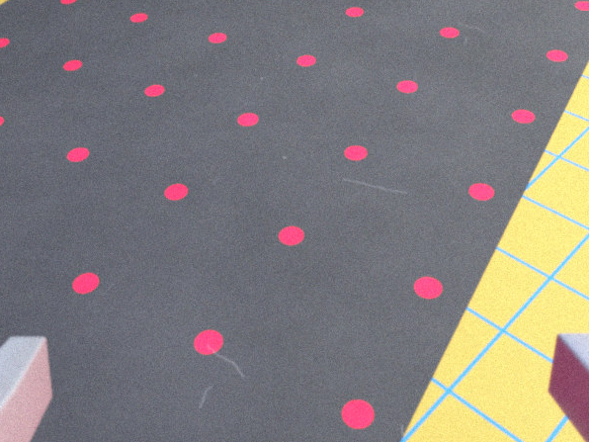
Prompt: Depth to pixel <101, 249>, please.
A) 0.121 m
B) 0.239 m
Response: B) 0.239 m

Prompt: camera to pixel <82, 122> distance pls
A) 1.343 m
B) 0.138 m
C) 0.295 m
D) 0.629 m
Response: C) 0.295 m

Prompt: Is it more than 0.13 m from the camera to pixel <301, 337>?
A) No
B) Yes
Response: B) Yes

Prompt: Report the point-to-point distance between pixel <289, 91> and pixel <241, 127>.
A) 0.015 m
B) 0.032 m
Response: B) 0.032 m

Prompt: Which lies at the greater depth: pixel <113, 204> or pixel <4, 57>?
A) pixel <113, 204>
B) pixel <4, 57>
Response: B) pixel <4, 57>

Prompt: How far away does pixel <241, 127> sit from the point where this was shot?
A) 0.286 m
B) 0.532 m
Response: A) 0.286 m

